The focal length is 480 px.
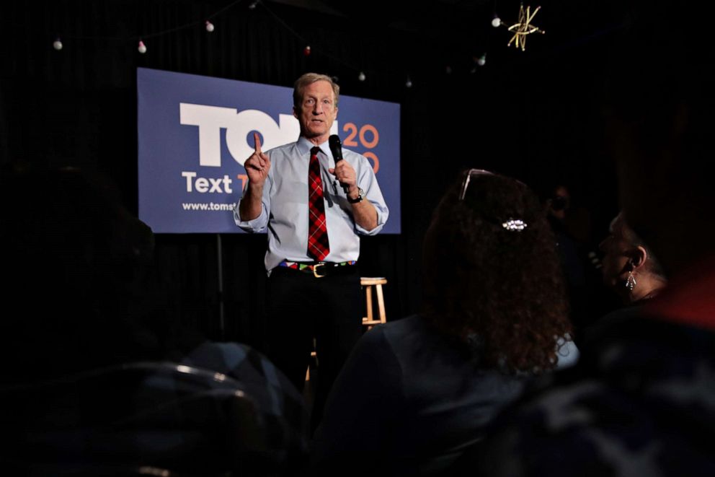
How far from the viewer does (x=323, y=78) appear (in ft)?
6.90

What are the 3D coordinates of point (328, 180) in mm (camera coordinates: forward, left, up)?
(2182, 133, 263)

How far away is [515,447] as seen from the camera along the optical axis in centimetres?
25

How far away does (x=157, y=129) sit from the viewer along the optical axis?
3387mm

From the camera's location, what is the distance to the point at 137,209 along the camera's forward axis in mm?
3461

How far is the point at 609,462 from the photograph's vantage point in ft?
0.79

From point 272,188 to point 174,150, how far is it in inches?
65.4

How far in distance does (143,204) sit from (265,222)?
1673 mm

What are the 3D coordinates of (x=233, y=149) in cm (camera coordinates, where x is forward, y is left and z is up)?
(366, 95, 68)

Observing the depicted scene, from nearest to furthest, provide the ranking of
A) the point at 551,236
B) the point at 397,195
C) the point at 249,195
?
the point at 551,236 → the point at 249,195 → the point at 397,195

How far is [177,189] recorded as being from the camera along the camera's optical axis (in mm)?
3441

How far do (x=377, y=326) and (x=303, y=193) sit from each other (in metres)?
1.38

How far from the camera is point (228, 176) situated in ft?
11.9

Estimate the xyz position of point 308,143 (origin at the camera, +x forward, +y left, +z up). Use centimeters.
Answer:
(220, 22, 44)

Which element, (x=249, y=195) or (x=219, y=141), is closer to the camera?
(x=249, y=195)

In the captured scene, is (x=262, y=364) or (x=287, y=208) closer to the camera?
(x=262, y=364)

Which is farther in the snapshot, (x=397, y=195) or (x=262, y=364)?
(x=397, y=195)

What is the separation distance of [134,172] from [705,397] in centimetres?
380

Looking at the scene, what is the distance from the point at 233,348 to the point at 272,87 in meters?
3.52

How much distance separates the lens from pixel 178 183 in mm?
3443

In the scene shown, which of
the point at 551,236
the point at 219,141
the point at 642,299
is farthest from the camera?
the point at 219,141

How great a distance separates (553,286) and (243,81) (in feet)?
11.0

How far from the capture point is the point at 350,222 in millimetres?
2111
